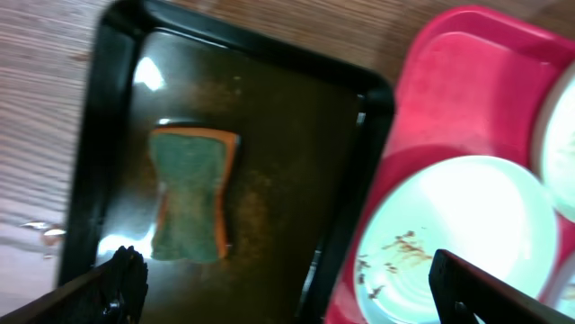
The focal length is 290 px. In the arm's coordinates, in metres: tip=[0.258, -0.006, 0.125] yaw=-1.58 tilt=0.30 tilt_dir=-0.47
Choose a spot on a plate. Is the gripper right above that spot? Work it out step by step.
Plate: at (470, 208)
Where the gripper would land: (263, 173)
Offset right in the image ≈ 0.182 m
Offset up in the image ≈ -0.035 m
Image right, in the arm's axes = (cos(yaw), sin(yaw)) = (cos(-1.58), sin(-1.58)) = (-0.009, -1.000)
Image up, in the arm's axes = (-sin(yaw), cos(yaw)) = (1.000, -0.009)
Move = offset right · image right + offset up · image up = 0.182 · (-0.009, -1.000) + (-0.035) · (1.000, -0.009) = (-0.037, -0.182) m
Target = tip + move = (0.258, -0.006) + (-0.037, -0.182) = (0.221, -0.188) m
Length of the move = √((-0.037)² + (-0.182)²) = 0.186 m
Lined up (within 0.02 m)? 0.186 ≥ 0.02, so no
